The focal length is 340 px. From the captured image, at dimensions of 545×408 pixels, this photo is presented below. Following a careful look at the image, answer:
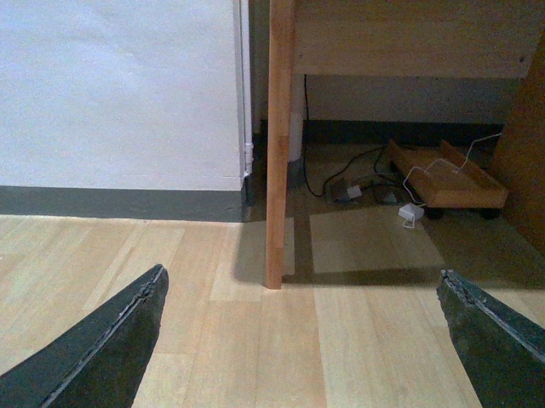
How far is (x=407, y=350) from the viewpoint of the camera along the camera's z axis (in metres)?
0.667

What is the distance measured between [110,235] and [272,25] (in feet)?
2.513

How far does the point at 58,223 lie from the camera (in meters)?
1.062

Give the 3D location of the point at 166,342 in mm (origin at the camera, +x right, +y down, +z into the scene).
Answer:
(-215, 273, 687)

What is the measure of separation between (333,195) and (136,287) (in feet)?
3.774

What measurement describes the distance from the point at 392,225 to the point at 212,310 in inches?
24.03

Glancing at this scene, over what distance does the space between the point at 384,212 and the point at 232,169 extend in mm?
513

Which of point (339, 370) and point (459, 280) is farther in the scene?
point (339, 370)

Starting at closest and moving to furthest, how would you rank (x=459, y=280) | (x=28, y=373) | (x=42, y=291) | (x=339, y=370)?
1. (x=28, y=373)
2. (x=459, y=280)
3. (x=339, y=370)
4. (x=42, y=291)

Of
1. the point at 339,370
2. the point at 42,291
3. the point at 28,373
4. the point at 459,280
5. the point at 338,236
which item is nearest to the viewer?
the point at 28,373

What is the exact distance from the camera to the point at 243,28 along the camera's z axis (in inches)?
32.79

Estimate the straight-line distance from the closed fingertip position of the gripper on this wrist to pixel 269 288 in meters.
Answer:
0.733

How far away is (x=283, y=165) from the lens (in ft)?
2.157

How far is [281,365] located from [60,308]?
1.682 ft

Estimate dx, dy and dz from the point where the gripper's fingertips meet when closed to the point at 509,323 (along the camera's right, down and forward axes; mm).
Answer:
(44, 4, -27)

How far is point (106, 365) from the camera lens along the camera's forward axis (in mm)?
70

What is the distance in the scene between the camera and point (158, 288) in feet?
0.301

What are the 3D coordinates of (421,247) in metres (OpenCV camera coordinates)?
(0.422, 0.111, 0.961)

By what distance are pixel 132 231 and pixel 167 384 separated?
53.5 cm

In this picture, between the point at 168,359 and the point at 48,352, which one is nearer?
the point at 48,352

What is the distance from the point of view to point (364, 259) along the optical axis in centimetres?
91.5

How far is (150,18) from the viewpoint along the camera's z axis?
800 mm

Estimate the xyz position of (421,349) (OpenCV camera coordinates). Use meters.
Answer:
(0.295, 0.280, 0.669)

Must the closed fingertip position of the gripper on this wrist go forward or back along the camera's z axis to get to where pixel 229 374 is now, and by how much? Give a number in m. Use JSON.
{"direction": "forward", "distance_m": 0.525}

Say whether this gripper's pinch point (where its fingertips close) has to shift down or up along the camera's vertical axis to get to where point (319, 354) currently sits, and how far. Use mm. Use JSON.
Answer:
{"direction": "down", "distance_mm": 263}

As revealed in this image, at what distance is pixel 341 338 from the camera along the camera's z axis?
694mm
